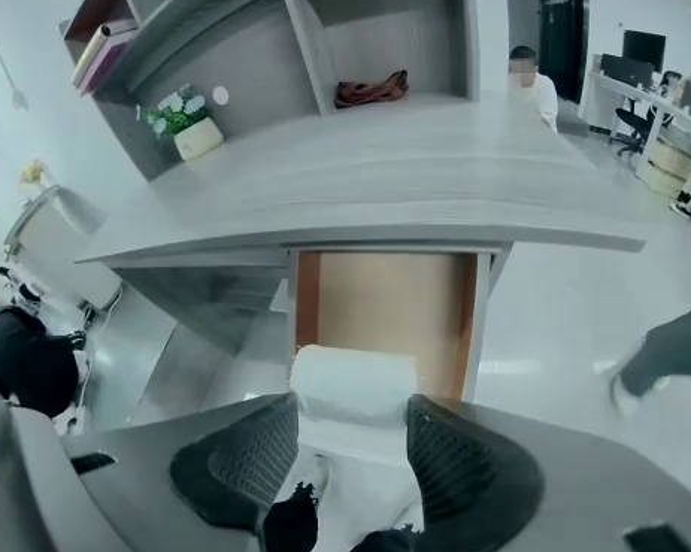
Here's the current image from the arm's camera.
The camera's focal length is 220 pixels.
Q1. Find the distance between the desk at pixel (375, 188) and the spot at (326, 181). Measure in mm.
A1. 48 mm.

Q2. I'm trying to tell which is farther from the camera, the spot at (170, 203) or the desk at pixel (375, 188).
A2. The spot at (170, 203).

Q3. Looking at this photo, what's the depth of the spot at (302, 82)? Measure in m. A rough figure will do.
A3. 0.40 m.

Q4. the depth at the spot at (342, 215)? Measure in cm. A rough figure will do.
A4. 14 cm.

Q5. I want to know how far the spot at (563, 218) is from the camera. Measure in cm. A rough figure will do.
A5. 9 cm.

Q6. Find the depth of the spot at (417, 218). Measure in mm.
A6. 122 mm.

